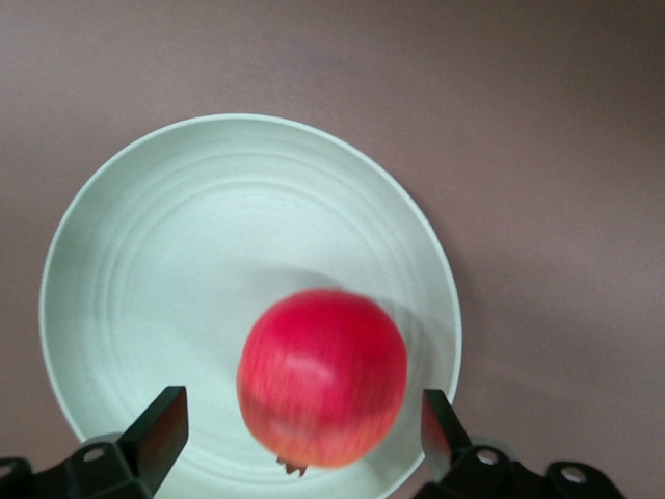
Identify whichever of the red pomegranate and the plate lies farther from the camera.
the plate
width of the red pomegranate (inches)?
roughly 2.9 inches
